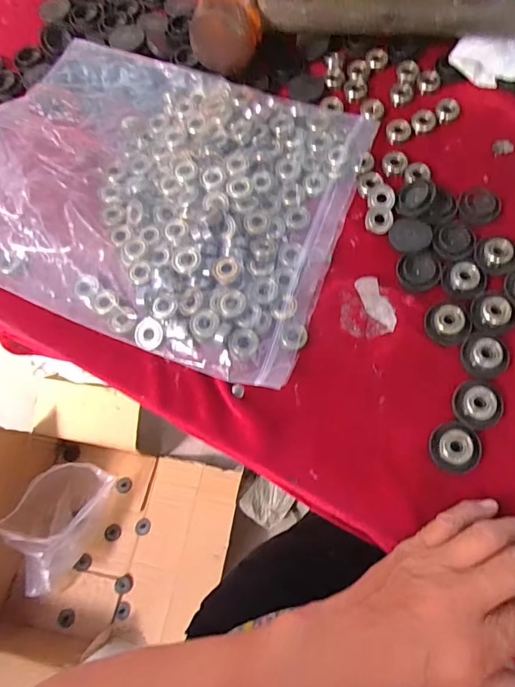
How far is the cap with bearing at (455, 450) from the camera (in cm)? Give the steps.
Endpoints: (428, 447), (481, 447)
Physical size: about 3.5 cm
Apparent size = 481 - 428 = 53 px
Focal length: about 440 px
Depth = focal length * physical size / apparent size = 440 * 3.5 / 53 = 29.1 cm
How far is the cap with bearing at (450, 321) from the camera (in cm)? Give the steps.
Endpoints: (424, 324), (470, 324)
Physical size: about 3.3 cm
Apparent size = 470 - 424 = 46 px
Depth = focal length * physical size / apparent size = 440 * 3.3 / 46 = 31.6 cm
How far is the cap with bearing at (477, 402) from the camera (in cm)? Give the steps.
Endpoints: (452, 405), (503, 405)
Physical size: about 3.5 cm
Apparent size = 503 - 452 = 51 px
Depth = focal length * physical size / apparent size = 440 * 3.5 / 51 = 30.2 cm
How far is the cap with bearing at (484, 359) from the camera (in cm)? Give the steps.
Endpoints: (460, 357), (509, 357)
Physical size: about 3.5 cm
Apparent size = 509 - 460 = 49 px
Depth = focal length * physical size / apparent size = 440 * 3.5 / 49 = 31.4 cm
